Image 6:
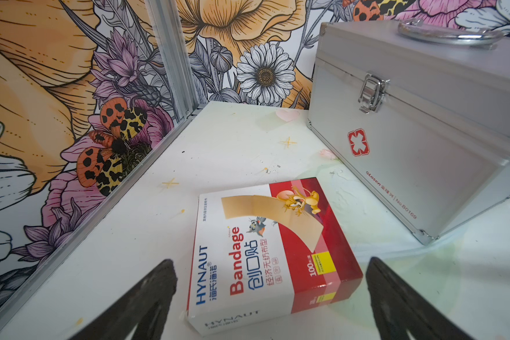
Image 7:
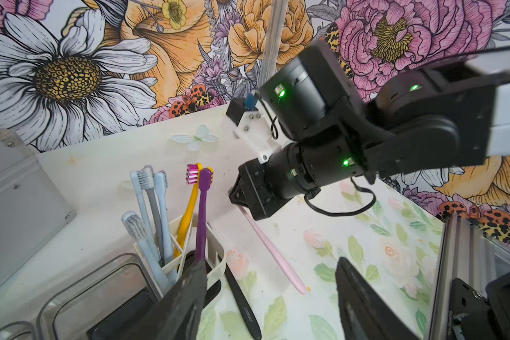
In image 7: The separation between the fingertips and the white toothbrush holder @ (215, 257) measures 19.3 cm.
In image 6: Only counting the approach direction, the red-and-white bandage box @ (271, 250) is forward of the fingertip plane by 5.1 cm.
